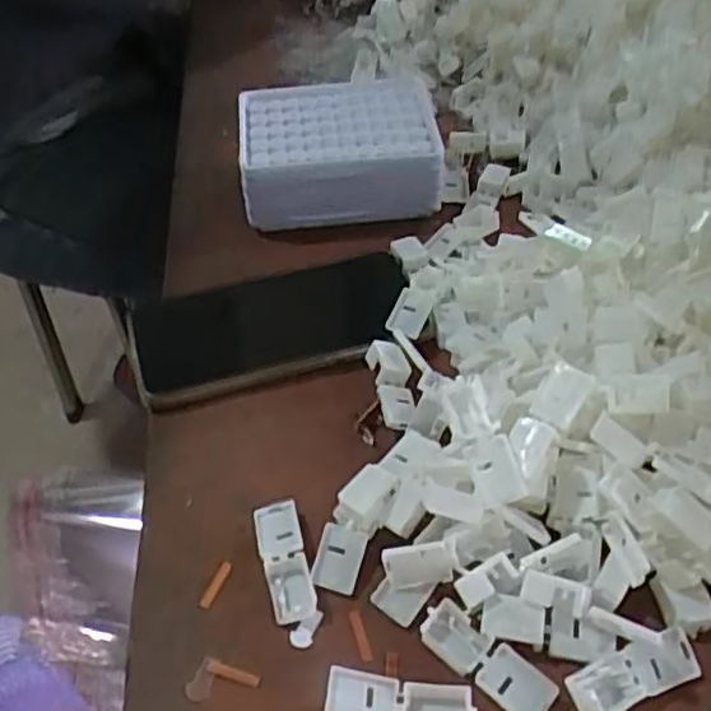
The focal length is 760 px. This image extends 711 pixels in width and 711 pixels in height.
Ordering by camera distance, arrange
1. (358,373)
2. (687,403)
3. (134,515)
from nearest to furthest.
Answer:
1. (687,403)
2. (358,373)
3. (134,515)

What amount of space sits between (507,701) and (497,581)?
4.5 centimetres

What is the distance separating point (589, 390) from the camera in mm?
331

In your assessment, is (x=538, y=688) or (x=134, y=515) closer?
(x=538, y=688)

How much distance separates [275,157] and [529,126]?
20.4 centimetres

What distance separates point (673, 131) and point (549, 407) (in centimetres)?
29.6

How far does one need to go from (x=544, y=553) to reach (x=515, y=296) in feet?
0.538

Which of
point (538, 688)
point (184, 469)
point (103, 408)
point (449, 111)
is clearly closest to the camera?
point (538, 688)

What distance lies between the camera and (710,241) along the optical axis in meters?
0.391

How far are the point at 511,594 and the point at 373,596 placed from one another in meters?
0.059

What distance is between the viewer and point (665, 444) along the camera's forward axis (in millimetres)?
332

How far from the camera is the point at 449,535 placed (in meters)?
0.322

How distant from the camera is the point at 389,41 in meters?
0.713

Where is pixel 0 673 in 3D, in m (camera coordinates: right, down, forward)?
(-0.110, 0.099, 0.235)

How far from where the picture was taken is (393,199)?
1.682ft

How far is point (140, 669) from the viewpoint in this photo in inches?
12.04

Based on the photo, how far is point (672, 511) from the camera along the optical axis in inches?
12.17

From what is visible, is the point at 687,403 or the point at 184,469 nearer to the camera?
the point at 687,403

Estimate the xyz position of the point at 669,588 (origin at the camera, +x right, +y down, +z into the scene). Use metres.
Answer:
(0.130, 0.096, 0.313)

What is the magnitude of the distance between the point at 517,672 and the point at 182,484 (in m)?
0.179

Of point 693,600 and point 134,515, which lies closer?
point 693,600

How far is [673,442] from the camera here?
13.10 inches

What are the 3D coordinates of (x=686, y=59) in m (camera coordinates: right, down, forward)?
(0.231, -0.207, 0.529)
